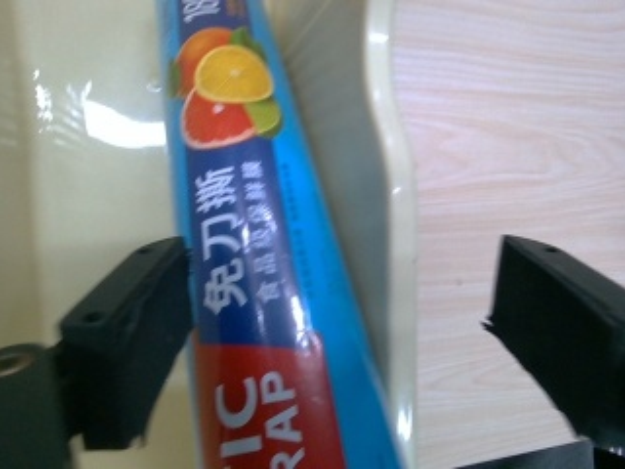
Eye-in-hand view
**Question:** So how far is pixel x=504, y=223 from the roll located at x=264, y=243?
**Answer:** Close to 26.7 centimeters.

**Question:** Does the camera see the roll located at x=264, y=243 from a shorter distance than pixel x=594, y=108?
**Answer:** Yes

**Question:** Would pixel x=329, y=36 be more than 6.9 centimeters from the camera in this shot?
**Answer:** Yes

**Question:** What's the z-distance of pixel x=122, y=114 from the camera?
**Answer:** Estimated at 24.4 centimeters.

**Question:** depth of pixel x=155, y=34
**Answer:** I'd estimate 24.6 centimeters.

